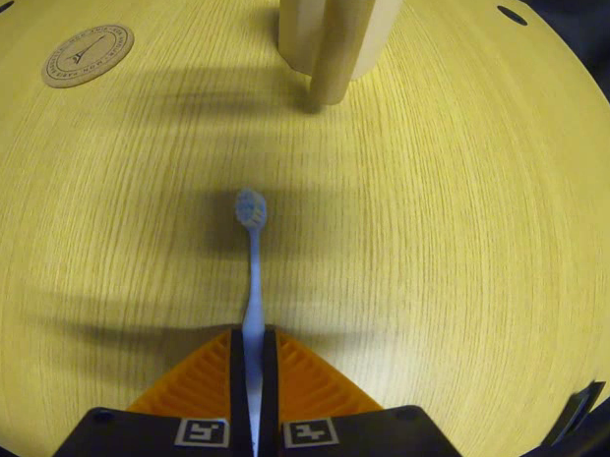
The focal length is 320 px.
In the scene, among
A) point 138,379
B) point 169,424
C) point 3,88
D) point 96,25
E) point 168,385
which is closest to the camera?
point 169,424

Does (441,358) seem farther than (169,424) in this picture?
Yes

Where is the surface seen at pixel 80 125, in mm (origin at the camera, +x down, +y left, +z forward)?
(-81, 155, 167)

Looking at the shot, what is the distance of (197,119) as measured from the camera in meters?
0.18

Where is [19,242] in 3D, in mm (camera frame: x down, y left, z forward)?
(16, 182, 141)

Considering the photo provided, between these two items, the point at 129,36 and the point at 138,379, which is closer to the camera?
the point at 138,379

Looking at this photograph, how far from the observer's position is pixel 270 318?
0.16 metres

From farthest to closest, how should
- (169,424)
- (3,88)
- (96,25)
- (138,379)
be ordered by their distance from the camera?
(96,25) → (3,88) → (138,379) → (169,424)

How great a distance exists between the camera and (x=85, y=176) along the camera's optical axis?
0.16m

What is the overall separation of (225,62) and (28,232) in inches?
7.76

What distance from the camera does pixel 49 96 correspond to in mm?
166

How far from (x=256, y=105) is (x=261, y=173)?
56mm

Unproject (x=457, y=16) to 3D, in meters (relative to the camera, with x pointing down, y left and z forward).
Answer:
(-0.274, -0.203, 0.259)

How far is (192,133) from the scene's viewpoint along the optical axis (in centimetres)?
17.7

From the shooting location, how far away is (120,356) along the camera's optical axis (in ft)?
0.46

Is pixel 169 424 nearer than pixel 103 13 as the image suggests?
Yes

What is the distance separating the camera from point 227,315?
0.506ft

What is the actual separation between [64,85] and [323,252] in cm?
24.3

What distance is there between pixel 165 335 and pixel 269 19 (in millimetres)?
284

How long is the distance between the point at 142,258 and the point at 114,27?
24.8 cm

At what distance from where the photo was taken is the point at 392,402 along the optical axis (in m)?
0.15

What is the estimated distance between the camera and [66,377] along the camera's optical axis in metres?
0.13

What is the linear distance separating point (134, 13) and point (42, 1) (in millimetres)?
211
